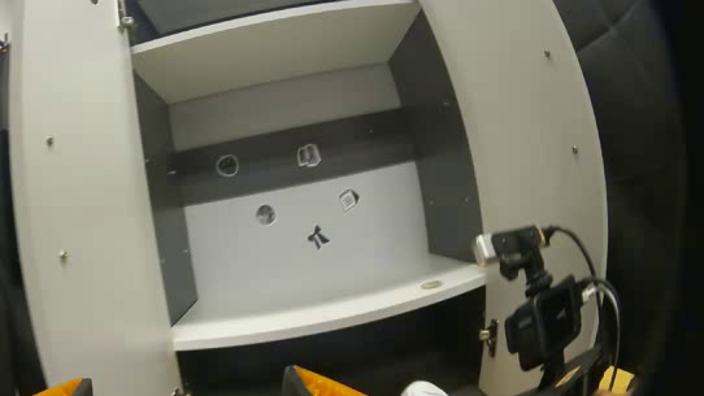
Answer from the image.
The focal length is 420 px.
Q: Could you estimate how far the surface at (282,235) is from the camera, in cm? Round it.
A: 74
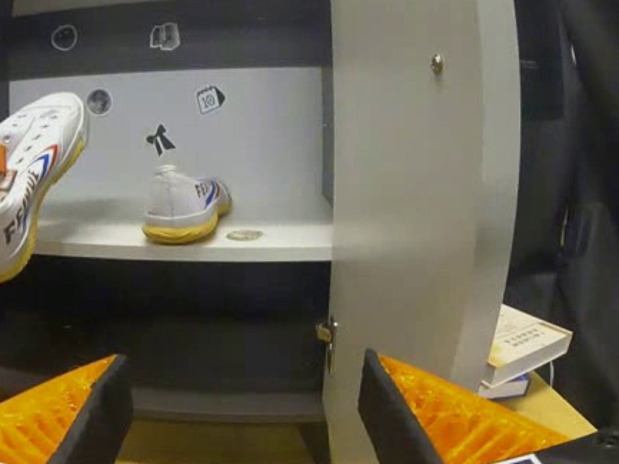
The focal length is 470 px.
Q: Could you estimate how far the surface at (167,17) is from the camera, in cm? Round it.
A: 57
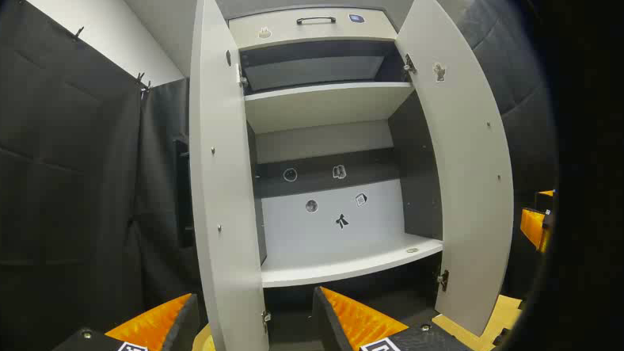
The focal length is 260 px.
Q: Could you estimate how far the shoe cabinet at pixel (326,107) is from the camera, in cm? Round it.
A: 66
